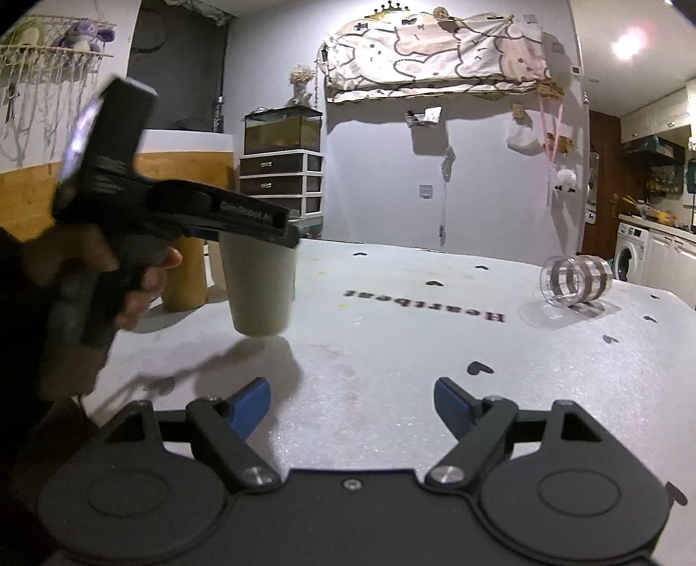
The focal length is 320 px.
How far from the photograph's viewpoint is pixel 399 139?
118.2 cm

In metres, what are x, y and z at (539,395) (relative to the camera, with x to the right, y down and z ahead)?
(0.147, 0.074, 0.221)

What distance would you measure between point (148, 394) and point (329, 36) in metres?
1.562

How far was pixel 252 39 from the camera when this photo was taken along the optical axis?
122.4 centimetres

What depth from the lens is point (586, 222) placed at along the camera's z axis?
2.515 meters

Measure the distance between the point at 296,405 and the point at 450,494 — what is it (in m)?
0.182

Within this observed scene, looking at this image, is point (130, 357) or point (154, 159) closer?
point (130, 357)

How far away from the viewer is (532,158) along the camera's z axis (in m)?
1.003

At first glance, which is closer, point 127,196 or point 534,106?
point 127,196

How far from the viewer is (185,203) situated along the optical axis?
146mm

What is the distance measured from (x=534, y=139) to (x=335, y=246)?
899 mm

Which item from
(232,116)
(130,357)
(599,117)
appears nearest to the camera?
(130,357)

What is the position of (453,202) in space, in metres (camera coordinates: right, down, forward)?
(0.387, -0.394, 1.191)

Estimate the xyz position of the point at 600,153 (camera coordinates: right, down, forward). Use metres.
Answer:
(2.397, -1.461, 2.232)

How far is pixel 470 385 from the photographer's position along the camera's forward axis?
0.241 m

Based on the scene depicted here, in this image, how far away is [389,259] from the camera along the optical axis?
62.6 cm

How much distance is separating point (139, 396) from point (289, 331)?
165 mm

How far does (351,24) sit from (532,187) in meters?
1.059

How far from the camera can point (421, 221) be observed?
4.153 ft

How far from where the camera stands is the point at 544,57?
0.786 meters

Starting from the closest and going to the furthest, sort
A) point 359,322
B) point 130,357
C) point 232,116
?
point 130,357 < point 359,322 < point 232,116

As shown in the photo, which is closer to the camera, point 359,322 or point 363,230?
point 359,322

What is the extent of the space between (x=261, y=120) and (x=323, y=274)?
41.54 inches
